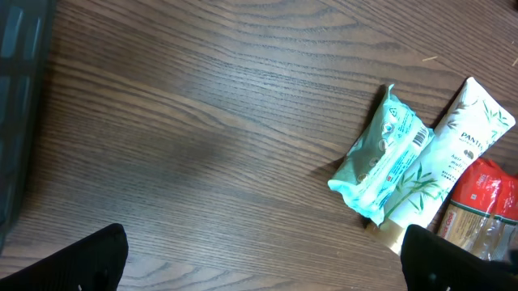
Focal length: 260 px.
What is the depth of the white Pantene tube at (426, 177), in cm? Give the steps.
Real size ≈ 20.6 cm
Edges: (376, 236), (493, 99)
Size in pixels = √((493 − 376)² + (236 − 99)²) = 180 px
Depth = focal length × real size ÷ size in pixels = 260 × 20.6 ÷ 180 = 29.8 cm
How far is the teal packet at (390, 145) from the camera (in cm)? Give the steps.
Real size ≈ 11.5 cm
Edges: (351, 207), (413, 111)
Size in pixels = √((413 − 351)² + (207 − 111)²) = 114 px
Depth = focal length × real size ÷ size in pixels = 260 × 11.5 ÷ 114 = 26.2 cm
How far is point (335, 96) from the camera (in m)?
0.262
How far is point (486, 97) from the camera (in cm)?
29.3
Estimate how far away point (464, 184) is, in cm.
31.2
